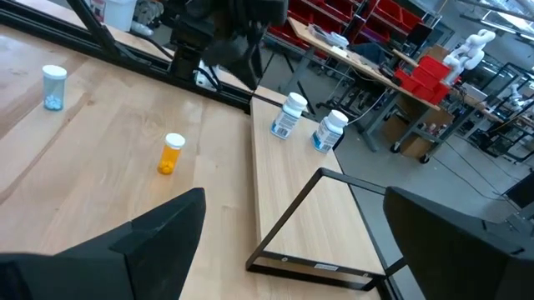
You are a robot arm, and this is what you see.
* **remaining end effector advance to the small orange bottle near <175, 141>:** 25 cm
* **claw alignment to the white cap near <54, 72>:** 30 cm to the left / 3 cm up
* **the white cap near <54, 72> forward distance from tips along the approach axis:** 28 cm
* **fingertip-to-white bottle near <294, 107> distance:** 42 cm
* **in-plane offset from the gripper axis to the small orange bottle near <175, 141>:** 14 cm to the left / 6 cm down
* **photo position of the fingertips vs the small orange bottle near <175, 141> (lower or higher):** lower
